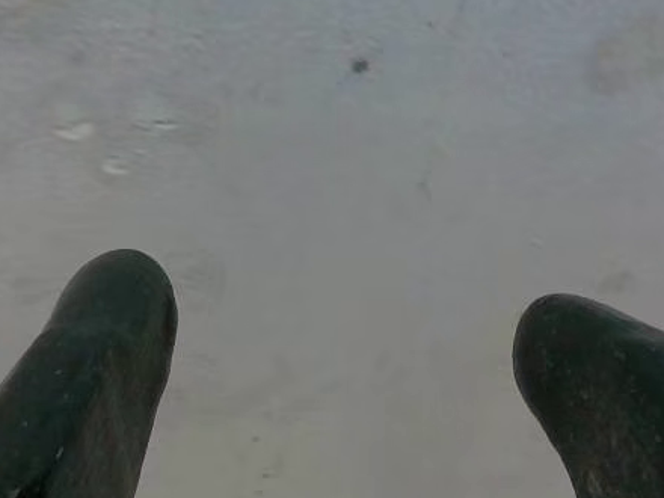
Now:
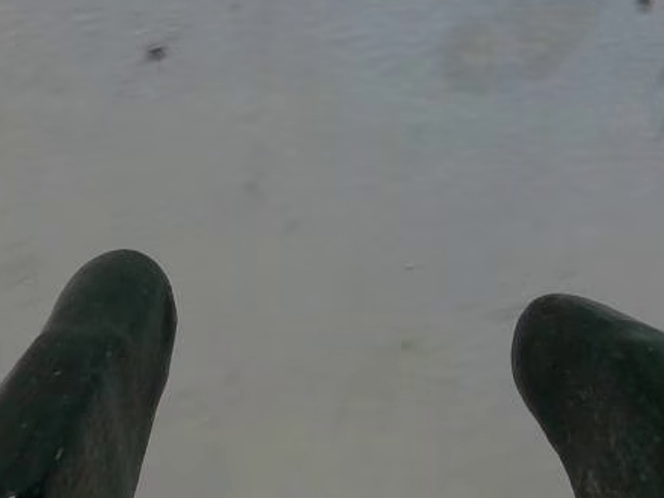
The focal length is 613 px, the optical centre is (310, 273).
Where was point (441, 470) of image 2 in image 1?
[541, 428]
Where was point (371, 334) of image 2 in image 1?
[501, 310]
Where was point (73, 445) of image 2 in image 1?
on the gripper
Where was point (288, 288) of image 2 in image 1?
[440, 274]
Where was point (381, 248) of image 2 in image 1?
[518, 232]
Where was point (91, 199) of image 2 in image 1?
[284, 204]
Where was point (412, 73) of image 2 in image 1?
[562, 78]
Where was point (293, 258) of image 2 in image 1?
[447, 246]
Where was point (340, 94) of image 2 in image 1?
[504, 98]
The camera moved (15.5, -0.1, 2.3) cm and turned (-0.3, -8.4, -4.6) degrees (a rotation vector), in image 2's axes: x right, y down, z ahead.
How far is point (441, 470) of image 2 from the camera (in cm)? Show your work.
In image 1: (541, 428)
Lens distortion: small
Without the rotation = (541, 428) rotated by (0.3, 8.4, 4.6) degrees = (635, 458)
Parallax in x = 635 - 441 = 194 px
Pixels from centre = 635 - 310 = 325 px
Depth = (focal length · move right - pixels from centre · move ahead) / parallax = (613 · 15.5 - 325 · 2.3) / 194 = (9501.5 - 747.5) / 194 = 8754 / 194 = 45.1 cm
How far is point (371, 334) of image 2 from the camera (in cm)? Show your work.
In image 1: (501, 310)
Lens distortion: small
Without the rotation = (501, 310) rotated by (0.3, 8.4, 4.6) degrees = (601, 329)
Parallax in x = 601 - 371 = 230 px
Pixels from centre = 601 - 310 = 291 px
Depth = (focal length · move right - pixels from centre · move ahead) / parallax = (613 · 15.5 - 291 · 2.3) / 230 = (9501.5 - 669.3) / 230 = 8832.2 / 230 = 38.4 cm
